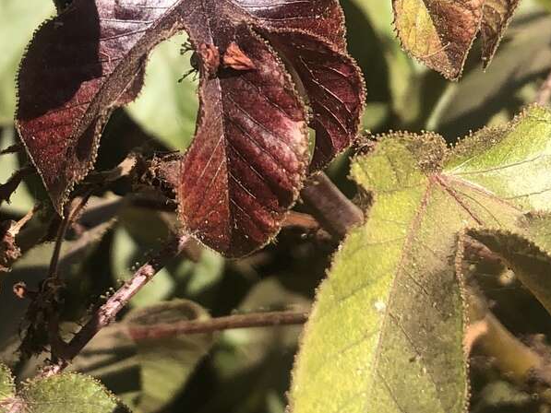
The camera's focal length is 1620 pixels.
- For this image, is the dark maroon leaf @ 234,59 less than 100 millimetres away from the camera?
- no
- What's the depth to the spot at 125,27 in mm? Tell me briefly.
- 157 millimetres or so.
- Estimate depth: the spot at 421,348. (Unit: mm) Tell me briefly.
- Close to 155 millimetres.
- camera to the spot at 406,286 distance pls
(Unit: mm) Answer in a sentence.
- I'd estimate 161 millimetres.
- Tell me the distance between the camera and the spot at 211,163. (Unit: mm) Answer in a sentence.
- It's 154 millimetres away.
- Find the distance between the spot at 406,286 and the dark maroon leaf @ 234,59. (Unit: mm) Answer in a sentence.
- They're about 29 millimetres apart.
